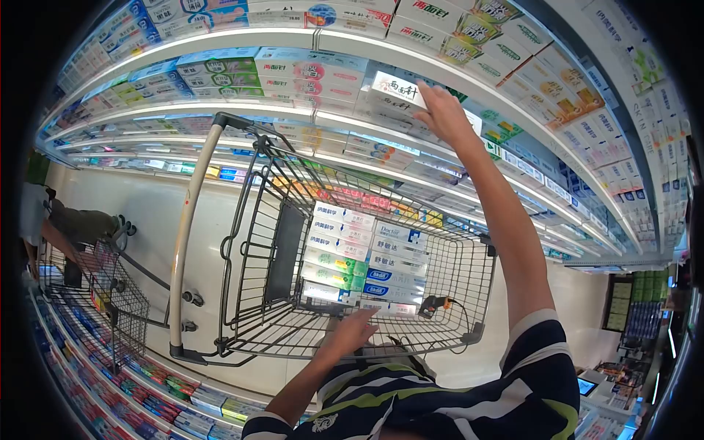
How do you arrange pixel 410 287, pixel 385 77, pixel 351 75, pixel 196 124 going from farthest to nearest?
pixel 410 287, pixel 196 124, pixel 351 75, pixel 385 77

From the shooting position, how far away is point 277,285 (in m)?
0.601

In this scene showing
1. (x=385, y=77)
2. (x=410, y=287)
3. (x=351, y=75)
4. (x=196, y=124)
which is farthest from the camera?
(x=410, y=287)

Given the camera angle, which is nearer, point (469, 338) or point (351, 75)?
point (351, 75)

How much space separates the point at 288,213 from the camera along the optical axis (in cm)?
60.4

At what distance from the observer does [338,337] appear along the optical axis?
16.93 inches

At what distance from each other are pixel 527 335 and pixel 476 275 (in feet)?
1.936

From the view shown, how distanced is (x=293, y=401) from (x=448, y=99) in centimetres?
61.2

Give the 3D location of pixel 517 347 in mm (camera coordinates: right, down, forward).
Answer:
(182, 132, 196)

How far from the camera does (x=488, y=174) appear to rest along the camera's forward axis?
28.8 centimetres

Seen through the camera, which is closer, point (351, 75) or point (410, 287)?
point (351, 75)

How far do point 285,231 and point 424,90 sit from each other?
497 millimetres

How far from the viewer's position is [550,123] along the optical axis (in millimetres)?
305

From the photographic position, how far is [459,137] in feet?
0.994

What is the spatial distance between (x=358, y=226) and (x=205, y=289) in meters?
1.289

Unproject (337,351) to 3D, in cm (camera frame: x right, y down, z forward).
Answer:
(-5.4, 23.7, 41.7)

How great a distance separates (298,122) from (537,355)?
0.712m

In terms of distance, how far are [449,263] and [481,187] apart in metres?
0.685

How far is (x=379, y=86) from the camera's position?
319 mm

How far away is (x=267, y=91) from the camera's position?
1.377 ft

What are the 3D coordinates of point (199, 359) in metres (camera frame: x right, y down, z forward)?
(-0.337, 0.254, 0.318)

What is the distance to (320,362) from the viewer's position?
0.395m
